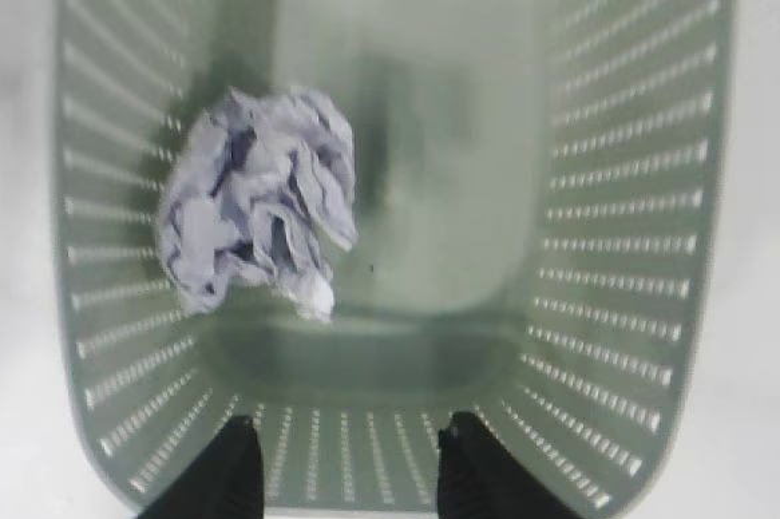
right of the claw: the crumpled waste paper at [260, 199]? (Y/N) N
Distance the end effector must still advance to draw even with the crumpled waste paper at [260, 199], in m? 0.11
